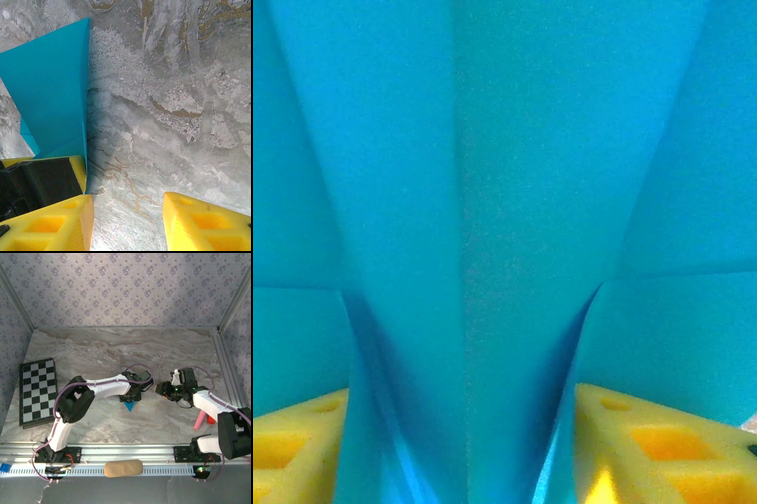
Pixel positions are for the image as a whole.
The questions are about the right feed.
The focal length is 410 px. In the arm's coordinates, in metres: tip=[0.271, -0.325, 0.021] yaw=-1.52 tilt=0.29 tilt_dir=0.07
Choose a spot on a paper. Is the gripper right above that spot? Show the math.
Paper: at (466, 211)
Spot straight below the gripper: (466, 407)
Gap right in the picture: about 0.001 m
Gap up in the picture: about 0.045 m
Picture right, in the arm's axes = (cos(yaw), sin(yaw)) = (cos(-1.52), sin(-1.52)) = (0.051, -0.999)
Picture up, in the arm's axes = (-sin(yaw), cos(yaw)) = (0.999, 0.051)
Move = gap right * picture right + gap up * picture up = 0.001 * (0.051, -0.999) + 0.045 * (0.999, 0.051) = (0.045, 0.001) m
Target = tip + move = (0.271, -0.325) + (0.045, 0.001) = (0.316, -0.324) m
Distance to move = sqrt(0.045^2 + 0.001^2) = 0.045 m
Lined up (within 0.02 m)? 0.045 >= 0.02, so no
